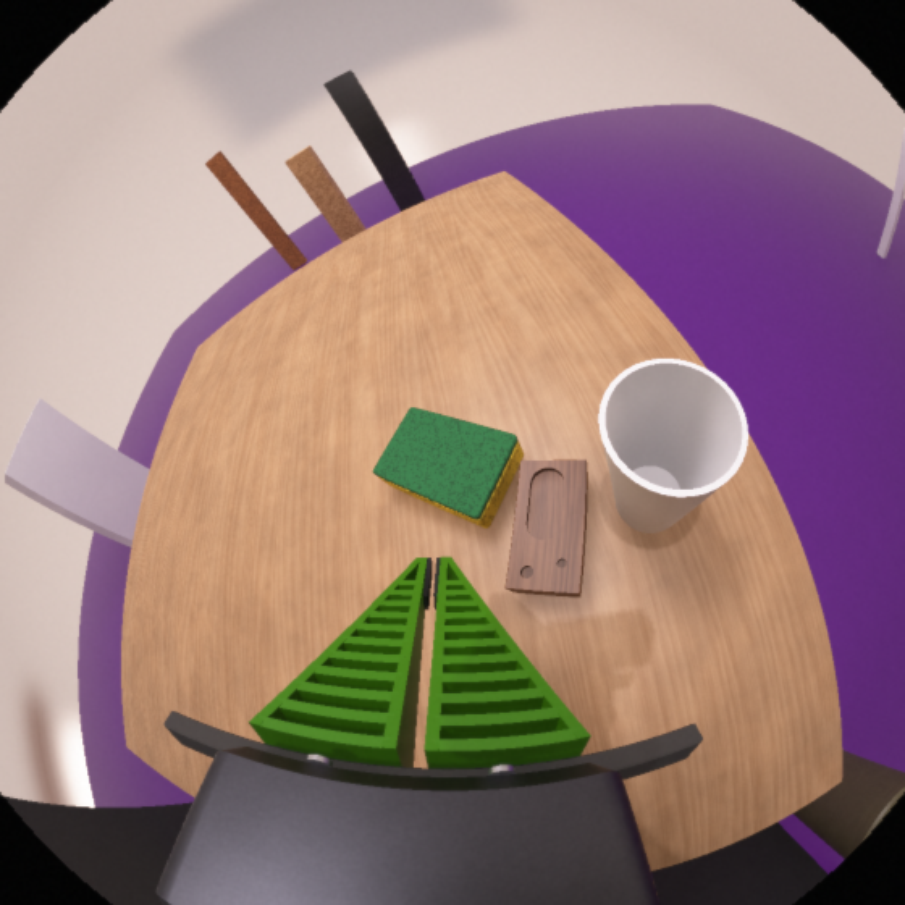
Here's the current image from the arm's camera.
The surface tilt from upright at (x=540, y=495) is 89 degrees.
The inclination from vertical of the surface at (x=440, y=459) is 90 degrees.
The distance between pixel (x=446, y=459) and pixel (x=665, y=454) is 16.3 centimeters.
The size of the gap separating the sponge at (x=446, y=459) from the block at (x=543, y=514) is 0.9 centimeters.
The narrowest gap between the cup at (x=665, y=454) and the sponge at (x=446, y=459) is 7.5 centimeters.
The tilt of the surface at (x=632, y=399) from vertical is 6 degrees.
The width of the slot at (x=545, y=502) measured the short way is 2.4 centimeters.
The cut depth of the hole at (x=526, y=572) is 0.5 centimeters.
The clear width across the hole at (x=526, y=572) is 0.8 centimeters.
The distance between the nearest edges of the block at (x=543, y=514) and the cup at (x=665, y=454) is 1.8 centimeters.
